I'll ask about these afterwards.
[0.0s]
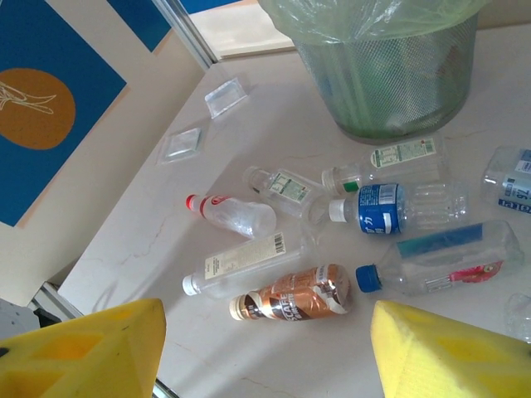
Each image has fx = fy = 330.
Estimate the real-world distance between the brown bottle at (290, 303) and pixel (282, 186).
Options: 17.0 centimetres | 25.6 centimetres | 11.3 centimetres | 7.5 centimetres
17.0 centimetres

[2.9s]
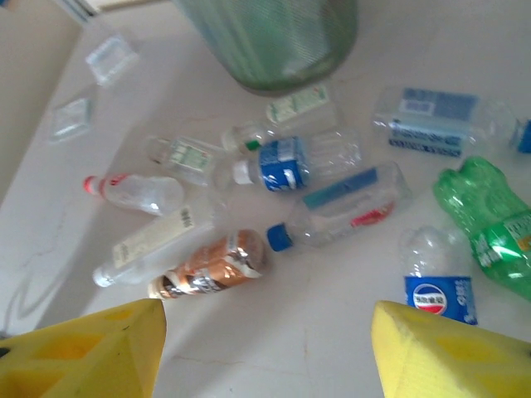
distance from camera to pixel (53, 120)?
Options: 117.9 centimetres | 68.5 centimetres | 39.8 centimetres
68.5 centimetres

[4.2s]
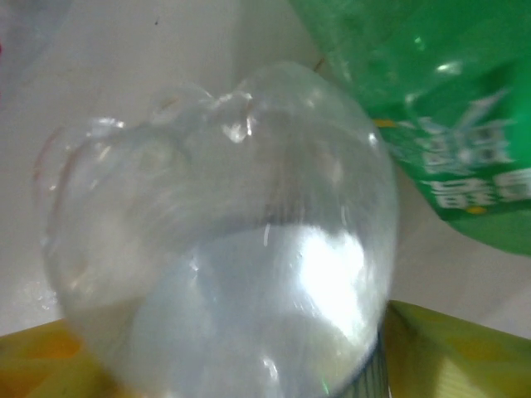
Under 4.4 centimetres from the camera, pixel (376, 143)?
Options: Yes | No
No

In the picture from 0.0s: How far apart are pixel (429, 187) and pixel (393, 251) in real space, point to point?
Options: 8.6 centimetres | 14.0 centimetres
8.6 centimetres

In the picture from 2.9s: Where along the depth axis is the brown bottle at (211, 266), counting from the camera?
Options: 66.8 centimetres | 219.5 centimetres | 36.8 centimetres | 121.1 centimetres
36.8 centimetres

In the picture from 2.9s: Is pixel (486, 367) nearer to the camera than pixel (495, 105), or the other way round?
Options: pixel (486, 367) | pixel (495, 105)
pixel (486, 367)

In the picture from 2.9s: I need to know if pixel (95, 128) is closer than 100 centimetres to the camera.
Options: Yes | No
Yes

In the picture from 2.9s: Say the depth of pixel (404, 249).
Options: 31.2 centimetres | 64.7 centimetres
31.2 centimetres

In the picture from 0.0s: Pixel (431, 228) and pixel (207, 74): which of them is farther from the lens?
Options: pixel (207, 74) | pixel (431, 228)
pixel (207, 74)

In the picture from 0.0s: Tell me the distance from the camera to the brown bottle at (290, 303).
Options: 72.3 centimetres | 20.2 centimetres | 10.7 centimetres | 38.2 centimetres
38.2 centimetres

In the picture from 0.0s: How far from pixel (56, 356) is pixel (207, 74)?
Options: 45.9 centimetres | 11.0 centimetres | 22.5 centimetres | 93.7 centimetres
93.7 centimetres

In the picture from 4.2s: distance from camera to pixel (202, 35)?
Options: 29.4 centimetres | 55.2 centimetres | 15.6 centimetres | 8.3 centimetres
8.3 centimetres

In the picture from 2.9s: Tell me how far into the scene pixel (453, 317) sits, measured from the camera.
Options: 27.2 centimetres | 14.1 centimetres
27.2 centimetres

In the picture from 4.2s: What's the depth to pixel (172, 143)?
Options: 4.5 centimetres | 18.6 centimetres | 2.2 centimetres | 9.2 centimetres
9.2 centimetres

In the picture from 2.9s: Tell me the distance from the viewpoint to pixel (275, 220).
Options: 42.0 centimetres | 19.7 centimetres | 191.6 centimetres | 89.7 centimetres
42.0 centimetres

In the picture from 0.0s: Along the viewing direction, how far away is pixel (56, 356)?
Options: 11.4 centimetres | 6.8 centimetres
6.8 centimetres

